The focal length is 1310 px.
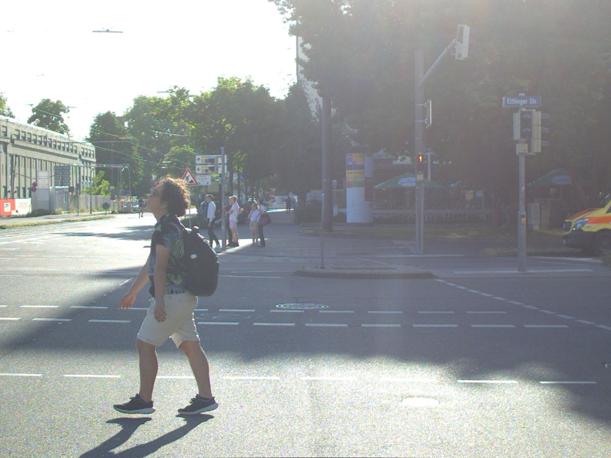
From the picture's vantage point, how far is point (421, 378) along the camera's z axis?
11984mm

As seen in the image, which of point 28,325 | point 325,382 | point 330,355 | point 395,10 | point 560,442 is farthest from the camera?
point 395,10

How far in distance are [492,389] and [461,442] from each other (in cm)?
261

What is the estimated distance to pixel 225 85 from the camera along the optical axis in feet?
250

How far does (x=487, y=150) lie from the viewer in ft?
160

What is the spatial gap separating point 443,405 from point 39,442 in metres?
3.43

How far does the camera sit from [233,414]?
31.9 feet

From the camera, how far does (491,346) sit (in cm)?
1460

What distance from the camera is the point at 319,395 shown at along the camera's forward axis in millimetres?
10654

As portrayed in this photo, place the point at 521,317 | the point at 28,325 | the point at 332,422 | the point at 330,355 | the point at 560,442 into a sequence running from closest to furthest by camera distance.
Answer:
the point at 560,442, the point at 332,422, the point at 330,355, the point at 28,325, the point at 521,317

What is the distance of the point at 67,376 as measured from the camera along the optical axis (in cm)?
1162

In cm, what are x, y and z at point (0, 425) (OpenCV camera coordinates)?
(-214, 137, 918)

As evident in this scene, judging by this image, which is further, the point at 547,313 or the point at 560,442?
the point at 547,313

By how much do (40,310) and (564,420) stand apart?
996cm

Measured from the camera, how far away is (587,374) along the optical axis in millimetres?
12327

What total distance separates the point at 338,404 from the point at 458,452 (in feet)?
6.36

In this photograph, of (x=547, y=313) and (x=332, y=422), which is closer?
(x=332, y=422)

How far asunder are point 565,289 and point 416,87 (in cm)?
2466

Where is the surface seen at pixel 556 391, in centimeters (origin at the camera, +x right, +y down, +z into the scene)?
(215, 139, 1125)

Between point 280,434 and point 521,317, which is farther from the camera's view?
point 521,317

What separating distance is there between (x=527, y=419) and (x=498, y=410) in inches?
18.1

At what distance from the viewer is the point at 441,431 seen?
916 cm

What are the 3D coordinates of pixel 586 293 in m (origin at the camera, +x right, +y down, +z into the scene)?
(4.59, 1.05, 21.38)
